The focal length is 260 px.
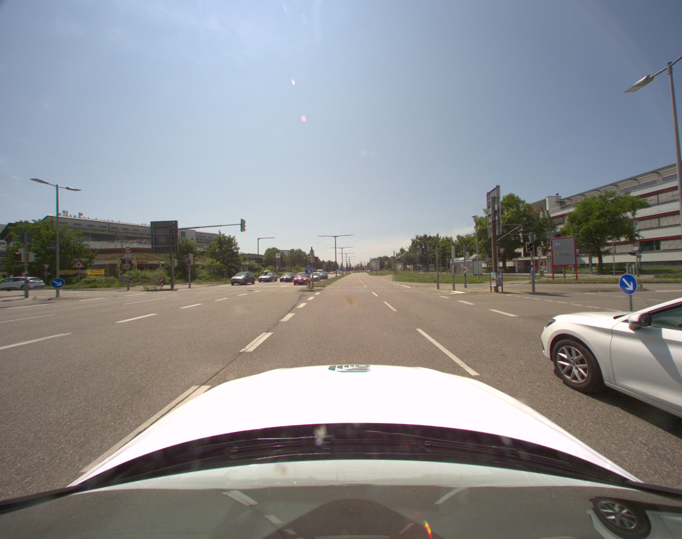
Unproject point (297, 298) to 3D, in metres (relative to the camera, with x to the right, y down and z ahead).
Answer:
(-2.78, 1.72, 14.83)

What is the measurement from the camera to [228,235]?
50.0m

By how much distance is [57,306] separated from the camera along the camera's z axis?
39.8 ft

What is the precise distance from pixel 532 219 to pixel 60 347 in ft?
201

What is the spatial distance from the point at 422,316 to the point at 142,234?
311 ft

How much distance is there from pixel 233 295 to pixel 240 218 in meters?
10.1

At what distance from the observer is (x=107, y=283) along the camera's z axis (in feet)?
104

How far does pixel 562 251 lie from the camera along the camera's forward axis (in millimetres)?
22478

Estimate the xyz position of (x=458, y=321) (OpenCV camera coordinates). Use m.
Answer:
(3.31, 1.55, 7.50)

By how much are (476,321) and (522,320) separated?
1.45 meters

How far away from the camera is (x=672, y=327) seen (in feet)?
7.49

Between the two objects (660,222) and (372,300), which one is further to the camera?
(660,222)

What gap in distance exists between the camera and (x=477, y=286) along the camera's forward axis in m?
22.1

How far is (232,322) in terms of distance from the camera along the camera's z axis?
7.99 m

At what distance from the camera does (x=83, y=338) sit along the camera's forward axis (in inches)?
234

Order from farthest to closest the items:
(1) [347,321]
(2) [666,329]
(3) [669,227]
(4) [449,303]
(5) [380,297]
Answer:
(3) [669,227] → (5) [380,297] → (4) [449,303] → (1) [347,321] → (2) [666,329]

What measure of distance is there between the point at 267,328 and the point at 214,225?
21080 millimetres

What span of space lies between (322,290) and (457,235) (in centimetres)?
5885

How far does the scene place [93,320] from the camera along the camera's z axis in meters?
8.45

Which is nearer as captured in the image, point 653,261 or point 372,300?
point 372,300

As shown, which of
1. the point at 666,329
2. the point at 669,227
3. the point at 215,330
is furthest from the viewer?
the point at 669,227

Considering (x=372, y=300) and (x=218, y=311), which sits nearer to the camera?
(x=218, y=311)

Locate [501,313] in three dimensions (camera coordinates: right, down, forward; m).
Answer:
(5.44, 1.55, 8.92)
